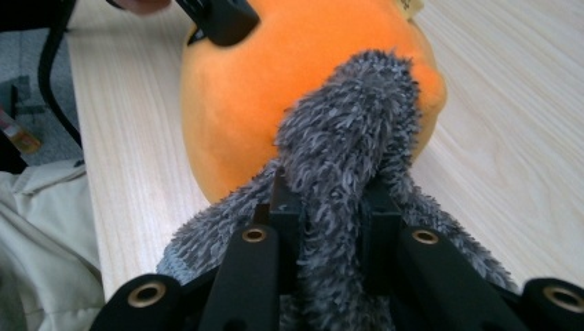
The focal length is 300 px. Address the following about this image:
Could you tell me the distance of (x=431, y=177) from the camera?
187mm

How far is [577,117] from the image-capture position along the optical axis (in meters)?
0.209

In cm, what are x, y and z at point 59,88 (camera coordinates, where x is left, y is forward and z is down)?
(94.2, 120.7, -31.0)

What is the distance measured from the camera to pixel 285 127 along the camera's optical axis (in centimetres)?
8.7

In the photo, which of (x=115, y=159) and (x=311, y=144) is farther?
(x=115, y=159)

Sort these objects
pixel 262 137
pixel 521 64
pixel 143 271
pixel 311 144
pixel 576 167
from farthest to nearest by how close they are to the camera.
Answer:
1. pixel 521 64
2. pixel 576 167
3. pixel 143 271
4. pixel 262 137
5. pixel 311 144

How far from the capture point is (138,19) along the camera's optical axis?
0.896ft

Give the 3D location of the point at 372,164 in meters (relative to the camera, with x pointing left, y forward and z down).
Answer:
(-0.022, 0.083, 0.000)

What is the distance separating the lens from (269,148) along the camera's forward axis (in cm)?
10.7

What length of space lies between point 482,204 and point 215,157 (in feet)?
0.515

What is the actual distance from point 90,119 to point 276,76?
0.176 metres

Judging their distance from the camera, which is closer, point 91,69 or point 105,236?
point 105,236

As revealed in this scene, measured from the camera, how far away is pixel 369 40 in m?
0.108

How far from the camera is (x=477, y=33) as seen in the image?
0.845 feet

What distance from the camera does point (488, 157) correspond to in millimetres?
194

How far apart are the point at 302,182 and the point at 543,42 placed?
0.951 ft

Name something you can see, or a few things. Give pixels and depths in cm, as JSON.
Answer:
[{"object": "orange plush toy", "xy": [276, 62], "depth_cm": 11.5}]

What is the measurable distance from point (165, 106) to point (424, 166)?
0.185 meters
